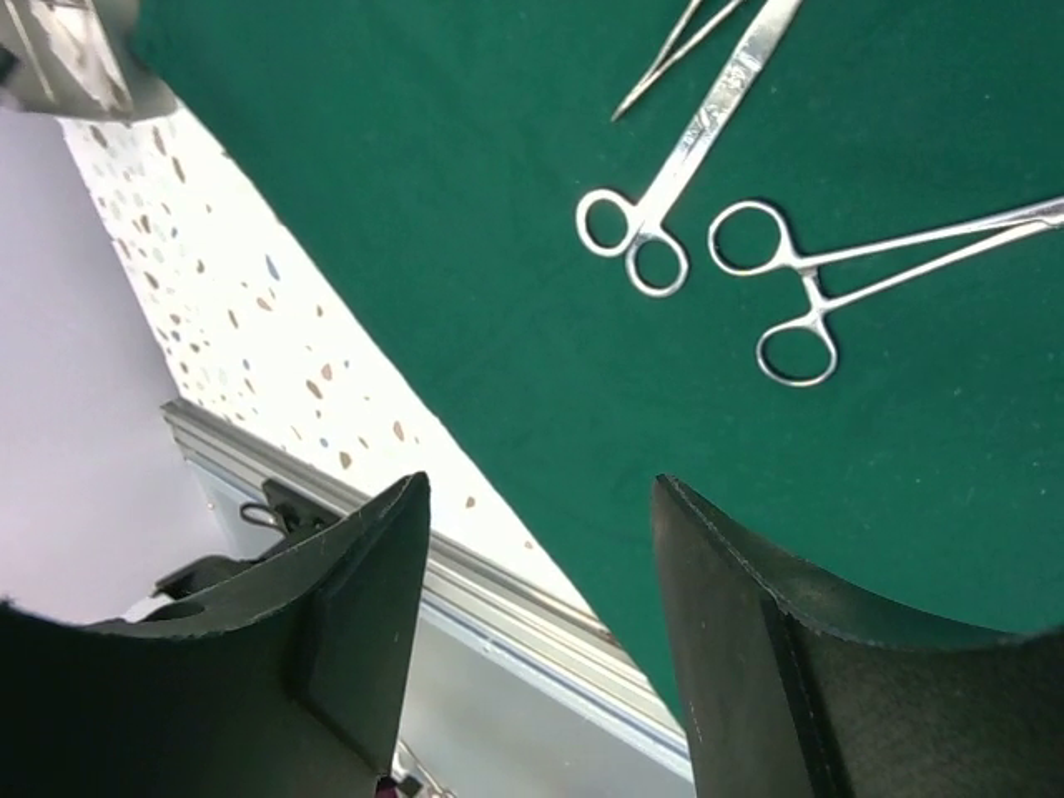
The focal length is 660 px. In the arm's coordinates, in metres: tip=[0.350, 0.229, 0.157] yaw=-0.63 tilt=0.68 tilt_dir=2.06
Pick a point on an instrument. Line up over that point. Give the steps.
Instrument: pixel (1039, 216)
Where the gripper would land: (767, 284)
Gap right in the image ~ 0.074 m
Gap up in the image ~ 0.040 m
Image right, in the arm's axes = (cos(yaw), sin(yaw)) = (cos(-0.63), sin(-0.63)) = (0.808, -0.589)
Image up, in the arm's axes = (-sin(yaw), cos(yaw)) = (0.589, 0.808)
Move = gap right * image right + gap up * image up = 0.074 * (0.808, -0.589) + 0.040 * (0.589, 0.808) = (0.083, -0.011) m
Target = tip + move = (0.350, 0.229) + (0.083, -0.011) = (0.433, 0.218) m
Distance to move = sqrt(0.083**2 + (-0.011)**2) = 0.084 m
Lined up before the move (within 0.02 m)? 0.084 >= 0.02, so no
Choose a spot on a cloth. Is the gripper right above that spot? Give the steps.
Cloth: pixel (426, 140)
Where the gripper would land: (767, 284)
Gap right in the image ~ -0.172 m
Gap up in the image ~ 0.031 m
Image right, in the arm's axes = (cos(yaw), sin(yaw)) = (cos(-0.63), sin(-0.63)) = (0.808, -0.589)
Image up, in the arm's axes = (-sin(yaw), cos(yaw)) = (0.589, 0.808)
Move = gap right * image right + gap up * image up = -0.172 * (0.808, -0.589) + 0.031 * (0.589, 0.808) = (-0.121, 0.126) m
Target = tip + move = (0.350, 0.229) + (-0.121, 0.126) = (0.229, 0.355) m
Distance to move = sqrt((-0.121)**2 + 0.126**2) = 0.175 m
Lined up (within 0.02 m)? 0.175 >= 0.02, so no
